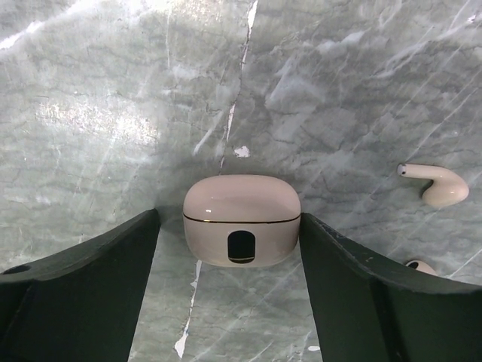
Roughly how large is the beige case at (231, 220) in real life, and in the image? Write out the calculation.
Real size ≈ 5.1 cm
Edge pixels: (184, 220), (299, 220)
Size in the image = 299 - 184 = 115 px
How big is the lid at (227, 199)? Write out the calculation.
Real size ≈ 5.0 cm
Edge pixels: (184, 199), (298, 199)
Size in the image = 298 - 184 = 114 px
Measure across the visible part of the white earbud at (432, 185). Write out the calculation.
Real size ≈ 1.9 cm
Edge pixels: (430, 205), (434, 166)
Size in the image = √((434 - 430)² + (205 - 166)²) = 39 px
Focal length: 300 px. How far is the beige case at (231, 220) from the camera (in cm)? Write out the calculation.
Distance = focal length · real size / size in the image = 300 · 5.1 / 115 = 13.3 cm
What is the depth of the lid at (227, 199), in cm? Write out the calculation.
Distance = focal length · real size / size in the image = 300 · 5.0 / 114 = 13.2 cm
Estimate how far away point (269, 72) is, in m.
0.123
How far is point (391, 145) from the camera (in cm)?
13.6
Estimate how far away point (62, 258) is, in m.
0.088
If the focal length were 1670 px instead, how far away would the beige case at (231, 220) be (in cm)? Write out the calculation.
Distance = focal length · real size / size in the image = 1670 · 5.1 / 115 = 74.1 cm
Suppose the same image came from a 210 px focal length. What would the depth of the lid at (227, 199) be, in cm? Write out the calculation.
Distance = focal length · real size / size in the image = 210 · 5.0 / 114 = 9.2 cm
